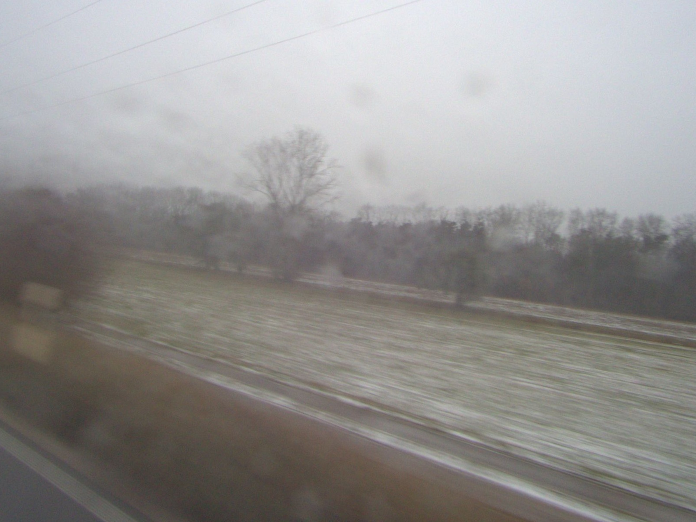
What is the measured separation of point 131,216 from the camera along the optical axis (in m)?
10.1

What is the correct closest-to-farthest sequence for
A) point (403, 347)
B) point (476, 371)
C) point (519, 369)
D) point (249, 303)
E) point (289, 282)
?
1. point (476, 371)
2. point (519, 369)
3. point (403, 347)
4. point (249, 303)
5. point (289, 282)

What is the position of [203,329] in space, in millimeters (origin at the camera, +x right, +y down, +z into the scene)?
(-7803, 3603, 23042)

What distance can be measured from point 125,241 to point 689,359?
42628 millimetres

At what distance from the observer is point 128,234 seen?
10.2 meters

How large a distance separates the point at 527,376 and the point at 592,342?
22753mm

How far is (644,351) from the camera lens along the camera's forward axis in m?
37.4

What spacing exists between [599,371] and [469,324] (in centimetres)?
1716

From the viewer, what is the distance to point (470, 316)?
5008cm

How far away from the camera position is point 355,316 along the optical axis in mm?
37957

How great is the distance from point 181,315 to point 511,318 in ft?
133

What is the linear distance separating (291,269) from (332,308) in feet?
91.4

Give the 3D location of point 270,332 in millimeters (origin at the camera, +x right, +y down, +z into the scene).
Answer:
(-4503, 3999, 24817)

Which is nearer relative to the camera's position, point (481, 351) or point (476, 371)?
point (476, 371)

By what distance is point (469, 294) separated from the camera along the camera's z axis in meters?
55.4

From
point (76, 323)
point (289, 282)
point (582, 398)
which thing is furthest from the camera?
point (289, 282)

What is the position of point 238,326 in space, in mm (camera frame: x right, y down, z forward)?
(-6583, 3786, 25575)

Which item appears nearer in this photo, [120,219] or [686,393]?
[120,219]

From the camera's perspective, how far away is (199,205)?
74983 mm

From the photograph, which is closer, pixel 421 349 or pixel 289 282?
pixel 421 349

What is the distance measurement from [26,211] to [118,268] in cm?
224

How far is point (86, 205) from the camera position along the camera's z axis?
978 cm

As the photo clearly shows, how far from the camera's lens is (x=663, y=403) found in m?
18.9
